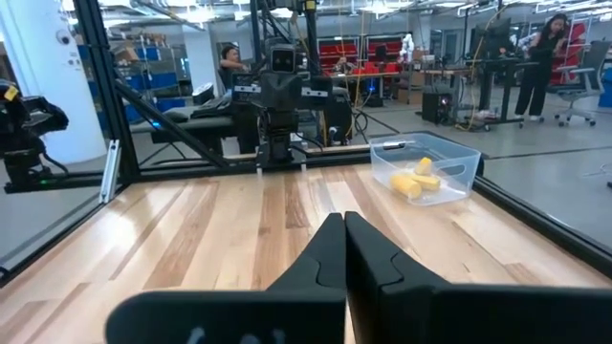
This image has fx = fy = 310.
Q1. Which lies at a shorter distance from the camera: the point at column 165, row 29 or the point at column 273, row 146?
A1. the point at column 273, row 146

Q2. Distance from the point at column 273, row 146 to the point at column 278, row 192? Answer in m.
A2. 0.15 meters

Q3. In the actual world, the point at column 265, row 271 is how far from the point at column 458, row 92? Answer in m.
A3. 5.41 meters

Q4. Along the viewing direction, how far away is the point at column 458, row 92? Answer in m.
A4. 4.99 meters

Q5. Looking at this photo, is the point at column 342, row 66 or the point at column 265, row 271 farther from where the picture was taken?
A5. the point at column 342, row 66

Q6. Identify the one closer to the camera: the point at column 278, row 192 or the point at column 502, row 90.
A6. the point at column 278, row 192

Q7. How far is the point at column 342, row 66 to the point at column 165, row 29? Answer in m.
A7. 2.80 meters

